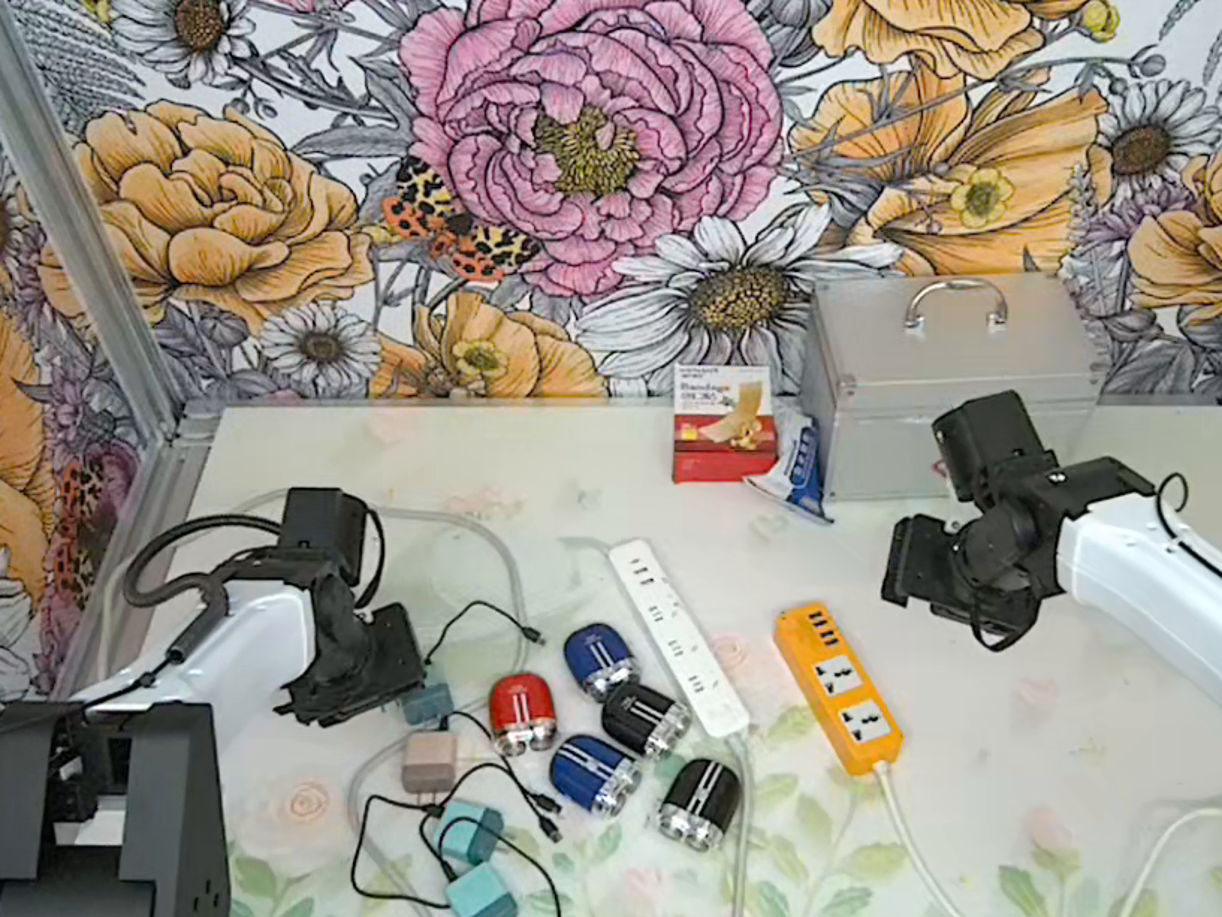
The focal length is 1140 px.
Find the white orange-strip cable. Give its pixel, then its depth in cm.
(892, 808), 93.5 cm
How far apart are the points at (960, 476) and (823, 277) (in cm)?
41.7
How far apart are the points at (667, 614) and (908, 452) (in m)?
0.29
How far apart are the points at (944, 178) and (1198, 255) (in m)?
0.29
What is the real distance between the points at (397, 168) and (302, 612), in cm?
53.3
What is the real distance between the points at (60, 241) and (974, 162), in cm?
85.5
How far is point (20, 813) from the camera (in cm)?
48.7
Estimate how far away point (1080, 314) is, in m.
1.19
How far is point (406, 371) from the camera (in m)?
1.25
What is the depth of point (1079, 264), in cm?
113.9
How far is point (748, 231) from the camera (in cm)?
110.8
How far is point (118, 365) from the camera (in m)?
1.19
